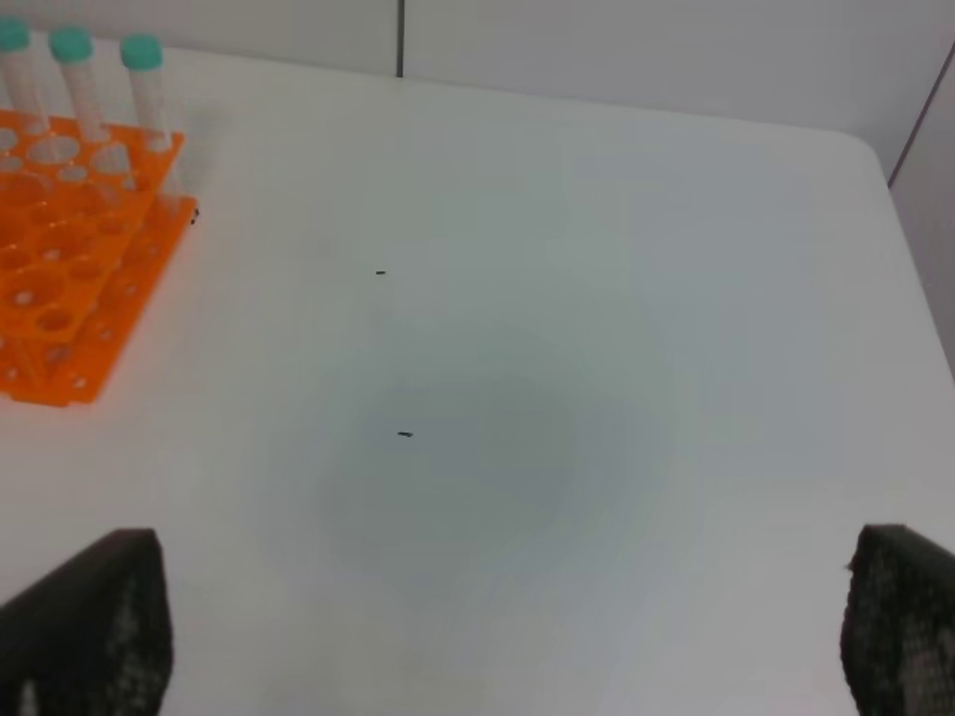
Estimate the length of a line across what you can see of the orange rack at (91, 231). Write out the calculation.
True size: about 14.0 cm
Edges: (98, 145), (98, 394)
Apparent size = 394 - 145 = 249 px
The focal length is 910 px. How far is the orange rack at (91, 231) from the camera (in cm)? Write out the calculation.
Depth = focal length * true size / apparent size = 910 * 14.0 / 249 = 51.2 cm
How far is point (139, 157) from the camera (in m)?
0.520
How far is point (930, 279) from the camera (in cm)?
70.1
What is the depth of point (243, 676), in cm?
38.1
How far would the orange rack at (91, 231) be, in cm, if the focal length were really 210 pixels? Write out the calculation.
Depth = focal length * true size / apparent size = 210 * 14.0 / 249 = 11.8 cm
